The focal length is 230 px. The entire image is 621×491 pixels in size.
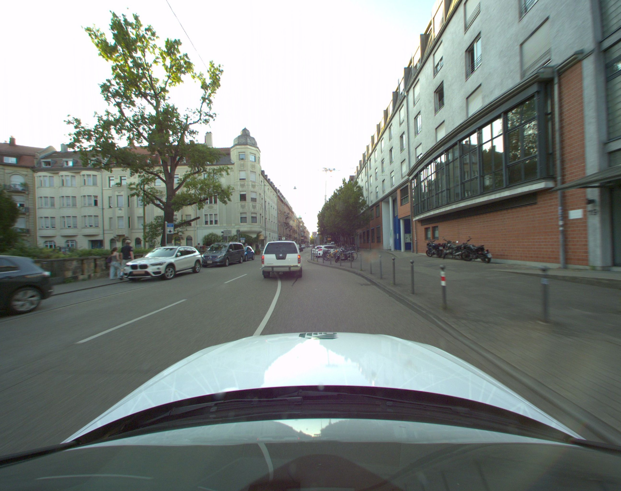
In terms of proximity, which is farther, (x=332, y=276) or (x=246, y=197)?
(x=246, y=197)

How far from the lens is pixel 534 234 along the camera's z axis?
9696 millimetres

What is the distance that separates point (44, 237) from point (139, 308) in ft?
181

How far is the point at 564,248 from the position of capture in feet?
28.0

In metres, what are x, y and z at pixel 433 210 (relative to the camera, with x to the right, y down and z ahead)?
(8.27, -2.32, 16.19)

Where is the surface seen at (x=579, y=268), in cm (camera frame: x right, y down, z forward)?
(922, 83, 809)

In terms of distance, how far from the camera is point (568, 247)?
27.7 feet

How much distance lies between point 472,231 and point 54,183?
62060 millimetres

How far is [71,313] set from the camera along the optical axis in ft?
18.4

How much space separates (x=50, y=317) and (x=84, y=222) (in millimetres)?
49194

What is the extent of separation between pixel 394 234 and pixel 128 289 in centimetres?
2681

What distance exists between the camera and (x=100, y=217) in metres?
40.7

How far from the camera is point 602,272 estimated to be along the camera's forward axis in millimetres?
6659

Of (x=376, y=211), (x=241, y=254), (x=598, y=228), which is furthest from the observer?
(x=376, y=211)

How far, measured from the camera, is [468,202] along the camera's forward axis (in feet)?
41.1

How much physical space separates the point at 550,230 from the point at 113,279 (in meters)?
19.0

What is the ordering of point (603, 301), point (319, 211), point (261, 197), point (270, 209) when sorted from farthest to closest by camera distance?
1. point (319, 211)
2. point (270, 209)
3. point (261, 197)
4. point (603, 301)

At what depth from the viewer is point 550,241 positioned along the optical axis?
357 inches

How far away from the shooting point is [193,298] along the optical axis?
702cm

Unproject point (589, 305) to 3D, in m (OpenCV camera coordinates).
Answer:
(5.29, 1.16, 4.46)

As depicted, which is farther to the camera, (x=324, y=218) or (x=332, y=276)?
(x=324, y=218)

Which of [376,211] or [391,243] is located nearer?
[391,243]

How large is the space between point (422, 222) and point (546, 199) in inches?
436
